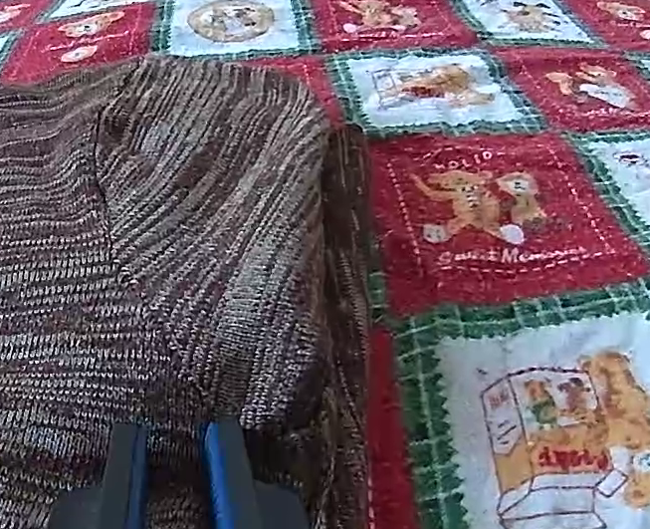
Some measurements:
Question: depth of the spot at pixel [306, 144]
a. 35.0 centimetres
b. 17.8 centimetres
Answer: b

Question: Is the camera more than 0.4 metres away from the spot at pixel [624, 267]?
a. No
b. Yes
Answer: a

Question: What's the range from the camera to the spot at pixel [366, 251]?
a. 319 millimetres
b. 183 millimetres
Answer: b

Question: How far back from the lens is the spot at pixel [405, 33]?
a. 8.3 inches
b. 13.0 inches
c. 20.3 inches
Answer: b

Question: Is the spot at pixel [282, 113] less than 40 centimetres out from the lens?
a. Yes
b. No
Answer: a

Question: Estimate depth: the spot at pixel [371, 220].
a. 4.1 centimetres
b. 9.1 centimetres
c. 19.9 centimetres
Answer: c

